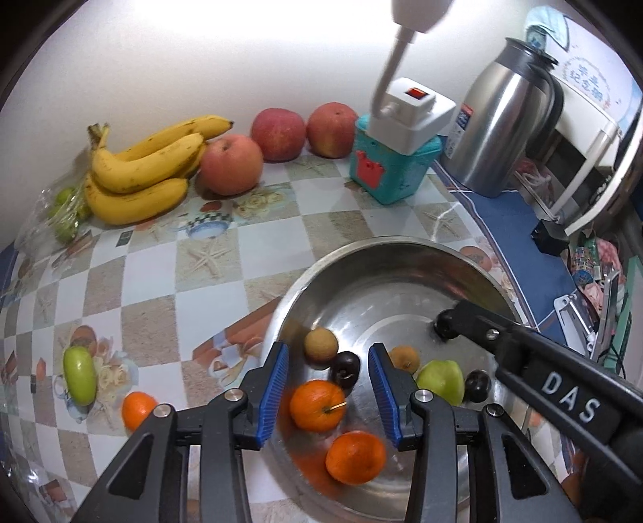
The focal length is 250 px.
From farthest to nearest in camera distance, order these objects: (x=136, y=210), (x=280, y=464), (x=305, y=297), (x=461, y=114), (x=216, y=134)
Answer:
1. (x=461, y=114)
2. (x=216, y=134)
3. (x=136, y=210)
4. (x=305, y=297)
5. (x=280, y=464)

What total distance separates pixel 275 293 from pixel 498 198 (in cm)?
39.2

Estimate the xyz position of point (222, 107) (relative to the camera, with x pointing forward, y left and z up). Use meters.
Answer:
(0.268, 0.149, 0.254)

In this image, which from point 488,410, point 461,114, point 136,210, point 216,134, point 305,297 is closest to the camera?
point 488,410

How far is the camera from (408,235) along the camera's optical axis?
0.26m

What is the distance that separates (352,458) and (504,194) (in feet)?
1.51

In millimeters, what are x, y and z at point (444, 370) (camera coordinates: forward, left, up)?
(154, -84, -62)

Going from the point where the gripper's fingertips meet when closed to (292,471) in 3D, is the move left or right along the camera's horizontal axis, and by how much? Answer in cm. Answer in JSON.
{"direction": "left", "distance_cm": 2.0}

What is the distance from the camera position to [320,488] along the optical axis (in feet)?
0.38

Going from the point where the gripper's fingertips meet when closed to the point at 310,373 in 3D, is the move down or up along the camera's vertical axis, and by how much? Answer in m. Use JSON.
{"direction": "down", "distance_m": 0.033}

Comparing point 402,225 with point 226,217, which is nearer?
point 226,217

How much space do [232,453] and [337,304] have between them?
157mm

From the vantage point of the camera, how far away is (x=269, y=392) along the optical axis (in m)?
0.08

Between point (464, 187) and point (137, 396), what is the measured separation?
0.47m

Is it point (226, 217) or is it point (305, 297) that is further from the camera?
point (226, 217)

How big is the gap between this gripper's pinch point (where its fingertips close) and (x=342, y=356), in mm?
41

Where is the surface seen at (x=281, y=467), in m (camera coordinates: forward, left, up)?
(0.119, 0.027, -0.113)

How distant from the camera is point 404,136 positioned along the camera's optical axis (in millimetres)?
175

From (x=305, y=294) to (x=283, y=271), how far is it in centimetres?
4.9

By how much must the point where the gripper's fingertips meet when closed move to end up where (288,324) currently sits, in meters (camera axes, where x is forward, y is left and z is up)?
(0.038, 0.025, 0.006)

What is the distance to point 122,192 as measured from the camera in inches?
7.99

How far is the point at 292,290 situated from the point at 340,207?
5.13 inches

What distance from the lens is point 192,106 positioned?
0.25 meters

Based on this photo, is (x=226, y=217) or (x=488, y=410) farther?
(x=226, y=217)

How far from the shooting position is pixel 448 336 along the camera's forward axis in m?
0.20

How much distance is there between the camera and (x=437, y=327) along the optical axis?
0.20 m

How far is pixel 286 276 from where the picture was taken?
21.6cm
